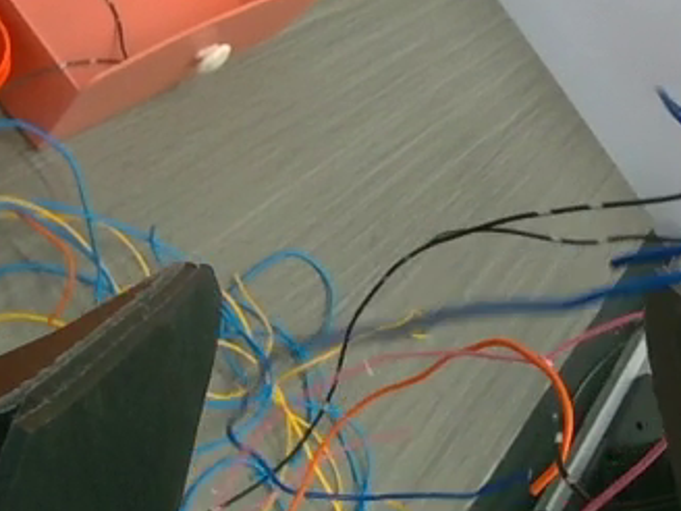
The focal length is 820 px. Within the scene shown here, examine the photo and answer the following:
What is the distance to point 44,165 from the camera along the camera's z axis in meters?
0.39

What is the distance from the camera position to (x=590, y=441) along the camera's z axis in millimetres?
532

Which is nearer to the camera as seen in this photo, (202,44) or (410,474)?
(202,44)

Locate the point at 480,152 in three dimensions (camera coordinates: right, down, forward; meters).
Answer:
(0.103, -0.075, 0.585)

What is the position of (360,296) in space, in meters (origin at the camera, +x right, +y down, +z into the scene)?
(0.012, 0.022, 0.469)

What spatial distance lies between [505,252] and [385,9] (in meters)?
0.20

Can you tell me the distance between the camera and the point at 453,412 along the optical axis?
0.48 meters

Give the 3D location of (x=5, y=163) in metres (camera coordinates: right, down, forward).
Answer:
(-0.148, -0.042, 0.381)

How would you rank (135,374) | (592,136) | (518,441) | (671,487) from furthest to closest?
(592,136)
(518,441)
(671,487)
(135,374)

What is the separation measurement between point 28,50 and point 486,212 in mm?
318

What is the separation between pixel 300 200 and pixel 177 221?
78mm

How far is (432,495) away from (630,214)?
345 millimetres

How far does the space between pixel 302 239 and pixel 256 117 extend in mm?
77

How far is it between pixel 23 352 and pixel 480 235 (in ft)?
1.52

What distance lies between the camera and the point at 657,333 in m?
0.14

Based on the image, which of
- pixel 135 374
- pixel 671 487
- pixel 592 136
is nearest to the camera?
pixel 135 374

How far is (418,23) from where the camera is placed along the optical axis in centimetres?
60.0

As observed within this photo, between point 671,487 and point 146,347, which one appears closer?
point 146,347

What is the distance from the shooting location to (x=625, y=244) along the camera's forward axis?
654 millimetres

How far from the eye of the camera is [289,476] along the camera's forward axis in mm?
401

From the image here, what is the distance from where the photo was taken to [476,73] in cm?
61.9

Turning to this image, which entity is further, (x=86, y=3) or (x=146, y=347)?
(x=86, y=3)

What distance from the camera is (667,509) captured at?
0.47m
